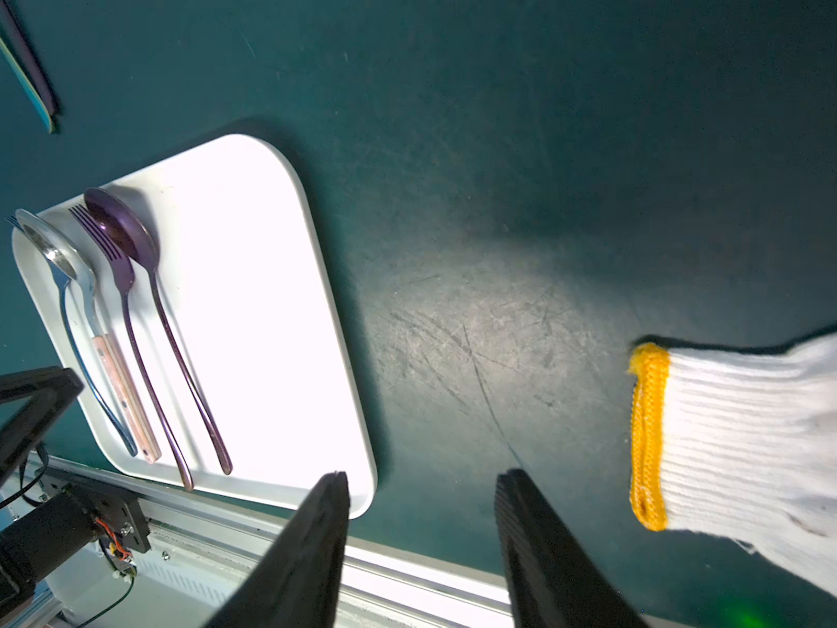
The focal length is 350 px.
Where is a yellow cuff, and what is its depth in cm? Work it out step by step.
Pixel: (651, 358)
Endpoints: (646, 527), (649, 343)
Size in the image = sqrt((649 - 646)^2 + (527 - 343)^2) = 184 px
Physical size: about 7.8 cm
Distance = focal length * physical size / size in the image = 350 * 7.8 / 184 = 14.8 cm
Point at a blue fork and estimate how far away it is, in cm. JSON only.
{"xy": [61, 280], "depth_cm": 29.5}
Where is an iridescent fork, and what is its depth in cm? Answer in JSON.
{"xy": [120, 265], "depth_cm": 25.3}
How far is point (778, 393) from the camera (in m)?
0.126
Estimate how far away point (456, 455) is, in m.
0.195
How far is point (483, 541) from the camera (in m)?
0.205
